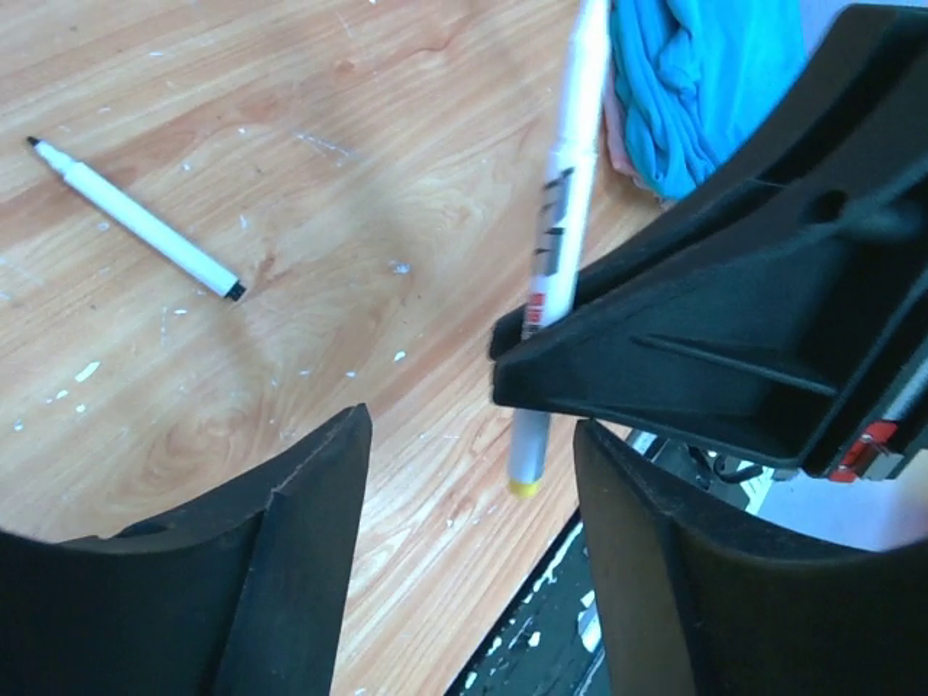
Q1. In this image, how far are the gripper's fingertips from the yellow cap? Answer in a sentence.
A1. The straight-line distance between the gripper tips and the yellow cap is 3.0 cm.

Q2. Is the target, the white pen at x=76, y=173, left or right of where the fingers are? Answer in a sentence.
A2. The side of the gripper that the white pen at x=76, y=173 is on is the left.

Q3. With 5.2 cm more along my pointing direction, would I still be short of the white pen at x=76, y=173? True or false?
A3. True.

